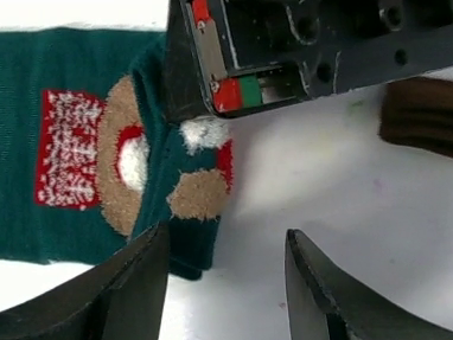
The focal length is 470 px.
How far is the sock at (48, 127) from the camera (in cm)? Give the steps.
Physical size ~ 8.6 cm
Edge pixels: (43, 263), (52, 30)
Size in pixels = sqrt((52 - 43)**2 + (263 - 30)**2) = 233 px
Depth = focal length * physical size / size in pixels = 470 * 8.6 / 233 = 17.3 cm
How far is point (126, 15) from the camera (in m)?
0.173
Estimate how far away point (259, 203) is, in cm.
17.5
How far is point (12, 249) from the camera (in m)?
0.170
